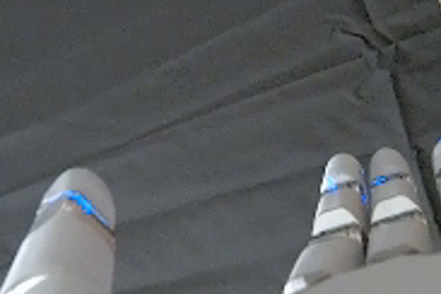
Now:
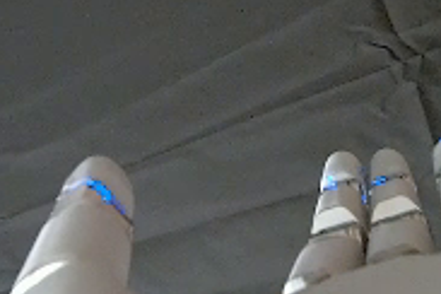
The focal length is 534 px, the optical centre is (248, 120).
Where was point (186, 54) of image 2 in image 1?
[167, 39]
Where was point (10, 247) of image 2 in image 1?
out of view
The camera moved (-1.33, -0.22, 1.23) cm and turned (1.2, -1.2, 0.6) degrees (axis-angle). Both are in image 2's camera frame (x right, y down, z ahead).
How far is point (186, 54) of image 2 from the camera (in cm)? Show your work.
Match in image 1: (167, 39)
Lens distortion: small, but non-square pixels can throw off triangulation
Estimated depth ~ 74.0 cm
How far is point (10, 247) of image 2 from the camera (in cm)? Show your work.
Match in image 1: out of view, so can't triangulate
Estimated depth ~ 78.5 cm
